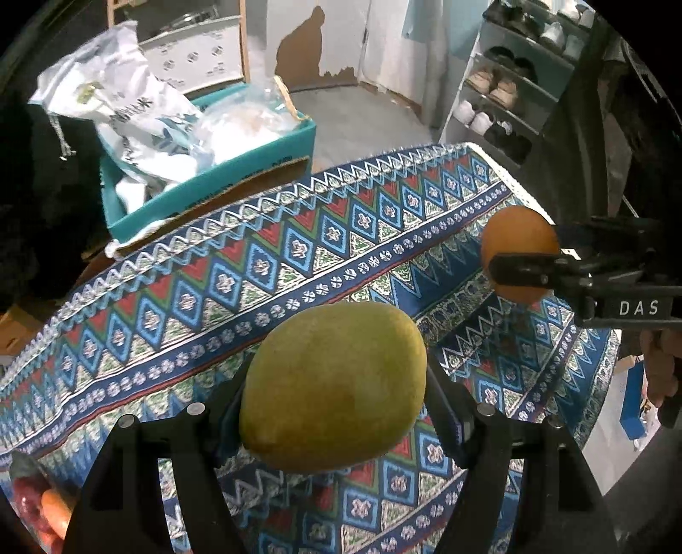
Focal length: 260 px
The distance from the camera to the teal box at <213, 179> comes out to 30.2 cm.
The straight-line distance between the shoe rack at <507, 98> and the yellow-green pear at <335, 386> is 107.4 cm.
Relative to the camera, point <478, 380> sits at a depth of 19.5 cm.
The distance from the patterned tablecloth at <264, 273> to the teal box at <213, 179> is 19.3 cm.
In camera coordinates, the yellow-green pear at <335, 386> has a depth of 7.0 cm.
